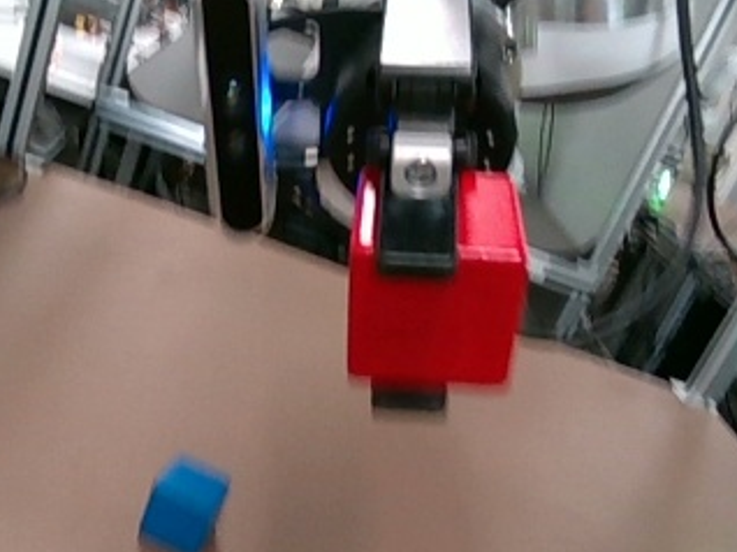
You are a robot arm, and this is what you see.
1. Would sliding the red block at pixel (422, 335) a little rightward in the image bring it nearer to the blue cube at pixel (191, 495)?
no
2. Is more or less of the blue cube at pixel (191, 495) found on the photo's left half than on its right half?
more
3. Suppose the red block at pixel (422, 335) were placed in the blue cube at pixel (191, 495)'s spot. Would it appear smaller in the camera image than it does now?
yes
